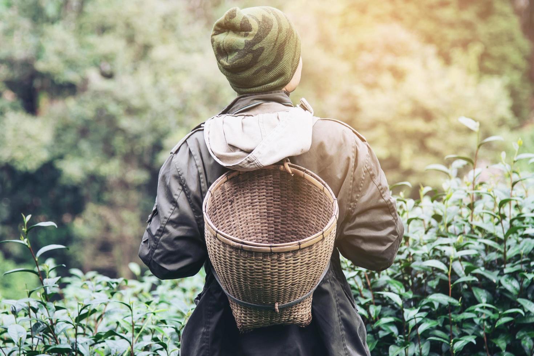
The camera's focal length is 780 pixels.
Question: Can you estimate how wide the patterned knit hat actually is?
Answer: 0.19 meters

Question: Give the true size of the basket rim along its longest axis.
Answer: 0.25 meters

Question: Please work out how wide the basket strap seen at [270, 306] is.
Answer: 0.01 meters

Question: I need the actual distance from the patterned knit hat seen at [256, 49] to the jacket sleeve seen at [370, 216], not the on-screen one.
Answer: 0.41 meters

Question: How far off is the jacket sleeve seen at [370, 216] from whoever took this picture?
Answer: 1.59 meters

